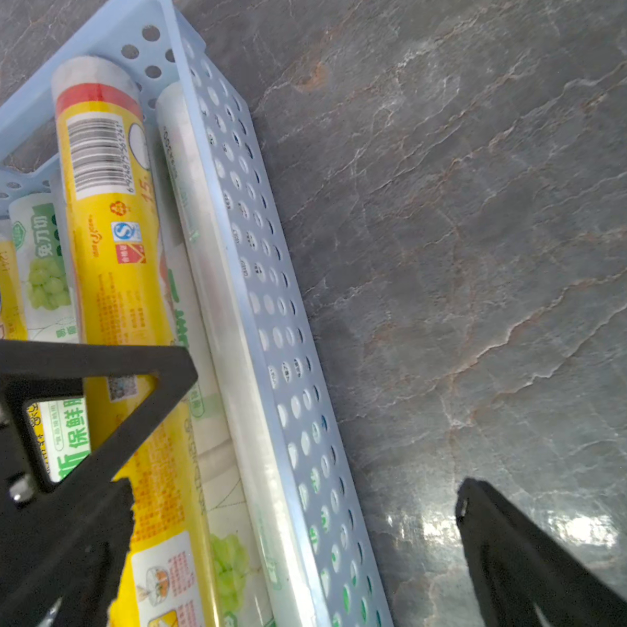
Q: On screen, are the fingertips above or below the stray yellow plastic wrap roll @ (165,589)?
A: above
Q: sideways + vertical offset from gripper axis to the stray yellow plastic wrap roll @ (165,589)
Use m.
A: left by 0.045 / down by 0.053
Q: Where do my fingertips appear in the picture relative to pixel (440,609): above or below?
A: above
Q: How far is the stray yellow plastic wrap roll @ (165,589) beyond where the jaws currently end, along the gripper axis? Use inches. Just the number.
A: 0.3
